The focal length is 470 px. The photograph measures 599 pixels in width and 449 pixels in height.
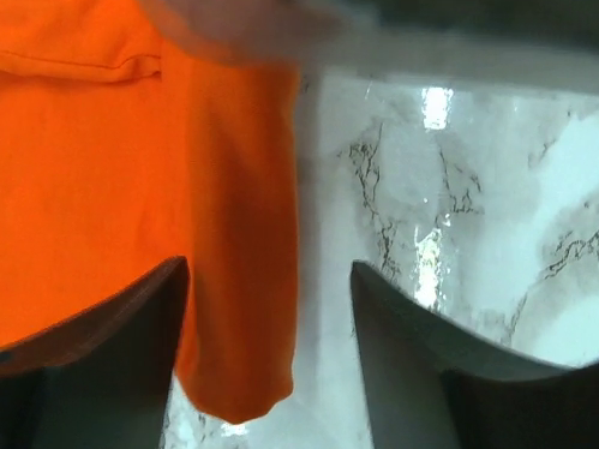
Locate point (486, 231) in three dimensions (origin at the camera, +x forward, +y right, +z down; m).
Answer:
(0.200, 0.079, 0.003)

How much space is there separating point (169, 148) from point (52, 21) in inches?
2.88

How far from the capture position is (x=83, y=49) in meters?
0.187

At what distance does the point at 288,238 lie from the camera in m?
0.153

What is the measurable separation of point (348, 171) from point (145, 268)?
95 millimetres

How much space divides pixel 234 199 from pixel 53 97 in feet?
0.356

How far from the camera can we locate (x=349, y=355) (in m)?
0.205

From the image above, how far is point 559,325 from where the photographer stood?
202 millimetres

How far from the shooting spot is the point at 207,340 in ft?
0.466

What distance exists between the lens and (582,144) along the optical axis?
19.7 centimetres

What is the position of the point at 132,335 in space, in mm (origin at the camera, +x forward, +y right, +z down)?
(96, -34, 23)

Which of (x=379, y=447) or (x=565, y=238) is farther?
(x=565, y=238)

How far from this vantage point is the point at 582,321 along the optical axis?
201mm

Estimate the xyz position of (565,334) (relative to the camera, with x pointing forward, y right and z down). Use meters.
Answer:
(0.202, 0.113, 0.046)

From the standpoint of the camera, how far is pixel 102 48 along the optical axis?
187 millimetres

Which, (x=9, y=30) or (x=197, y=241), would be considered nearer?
(x=197, y=241)

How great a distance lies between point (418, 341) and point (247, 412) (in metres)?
0.084

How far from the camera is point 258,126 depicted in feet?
0.470

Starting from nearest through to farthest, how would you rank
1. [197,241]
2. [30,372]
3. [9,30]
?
[30,372] < [197,241] < [9,30]

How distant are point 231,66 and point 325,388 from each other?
0.457 ft

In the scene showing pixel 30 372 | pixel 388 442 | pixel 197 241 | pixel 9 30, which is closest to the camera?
pixel 30 372

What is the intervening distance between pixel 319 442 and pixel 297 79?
0.152 m

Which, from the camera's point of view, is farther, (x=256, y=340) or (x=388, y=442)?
(x=256, y=340)
